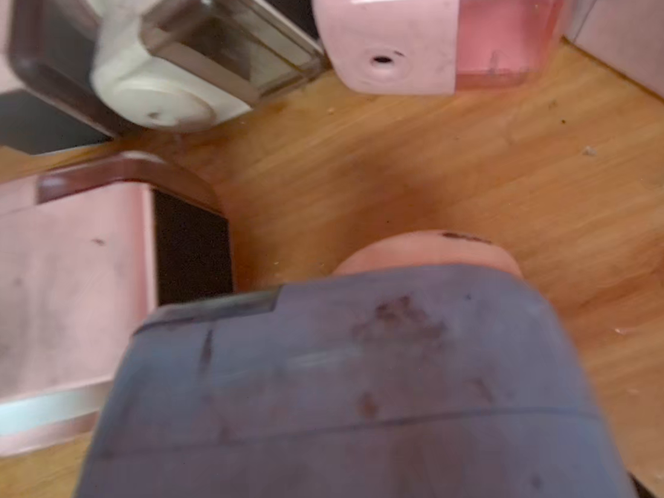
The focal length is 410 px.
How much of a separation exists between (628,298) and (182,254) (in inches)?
5.95

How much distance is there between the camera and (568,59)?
14.8 centimetres

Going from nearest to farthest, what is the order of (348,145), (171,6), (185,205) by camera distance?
1. (171,6)
2. (185,205)
3. (348,145)

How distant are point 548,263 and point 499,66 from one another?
0.07m

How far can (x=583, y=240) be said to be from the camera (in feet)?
0.45

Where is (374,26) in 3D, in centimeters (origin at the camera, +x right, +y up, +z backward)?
(1.4, 6.6, -12.4)

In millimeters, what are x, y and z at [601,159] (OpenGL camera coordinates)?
(101, 31, -140)

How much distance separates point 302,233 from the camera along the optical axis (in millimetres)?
166

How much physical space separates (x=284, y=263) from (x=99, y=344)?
2.61 inches

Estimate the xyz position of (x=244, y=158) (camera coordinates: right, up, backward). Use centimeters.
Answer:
(-3.7, 3.7, -17.8)

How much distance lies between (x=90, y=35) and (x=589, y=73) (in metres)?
0.20

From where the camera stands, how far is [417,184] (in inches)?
6.16

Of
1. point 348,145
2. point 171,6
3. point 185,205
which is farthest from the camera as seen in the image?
point 348,145

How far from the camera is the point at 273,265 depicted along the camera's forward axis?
0.17 meters

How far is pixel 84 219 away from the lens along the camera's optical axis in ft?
0.42

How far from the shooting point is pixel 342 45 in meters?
0.13

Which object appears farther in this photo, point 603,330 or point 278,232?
point 278,232

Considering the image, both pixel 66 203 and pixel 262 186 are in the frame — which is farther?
pixel 262 186

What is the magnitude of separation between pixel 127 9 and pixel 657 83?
18.2 cm

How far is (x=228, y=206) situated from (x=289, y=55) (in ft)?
0.21

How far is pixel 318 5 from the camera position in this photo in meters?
0.12

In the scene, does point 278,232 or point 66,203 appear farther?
point 278,232

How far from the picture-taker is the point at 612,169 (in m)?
0.14
